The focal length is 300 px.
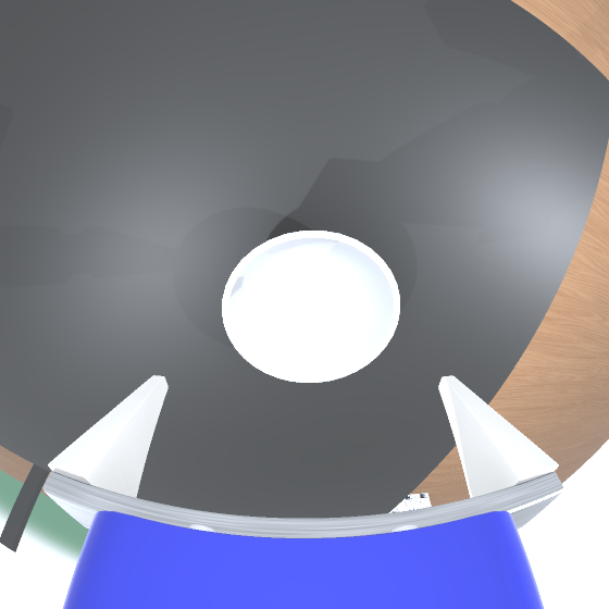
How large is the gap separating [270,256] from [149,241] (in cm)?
6.7

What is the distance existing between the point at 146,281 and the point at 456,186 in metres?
0.17

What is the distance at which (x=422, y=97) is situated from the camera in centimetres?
10.7

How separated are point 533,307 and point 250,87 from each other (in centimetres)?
21.4

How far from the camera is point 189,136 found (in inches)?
4.55

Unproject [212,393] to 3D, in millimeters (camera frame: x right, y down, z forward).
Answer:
(-64, 61, 196)

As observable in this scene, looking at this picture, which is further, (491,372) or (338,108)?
(491,372)

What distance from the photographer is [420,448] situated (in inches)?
9.53

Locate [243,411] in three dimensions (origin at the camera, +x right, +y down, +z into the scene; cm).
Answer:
(-4.5, 7.8, 20.6)

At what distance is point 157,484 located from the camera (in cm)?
28.3

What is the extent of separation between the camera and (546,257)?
0.483 feet

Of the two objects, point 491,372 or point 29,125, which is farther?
point 491,372

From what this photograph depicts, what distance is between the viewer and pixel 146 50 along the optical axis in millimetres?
91

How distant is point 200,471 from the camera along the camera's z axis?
0.26 metres

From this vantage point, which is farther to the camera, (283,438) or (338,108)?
(283,438)

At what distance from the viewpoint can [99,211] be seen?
0.13 metres

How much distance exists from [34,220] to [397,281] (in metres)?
0.22

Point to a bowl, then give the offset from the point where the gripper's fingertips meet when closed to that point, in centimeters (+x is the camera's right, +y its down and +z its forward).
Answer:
(311, 306), offset (0.4, -2.4, 6.8)
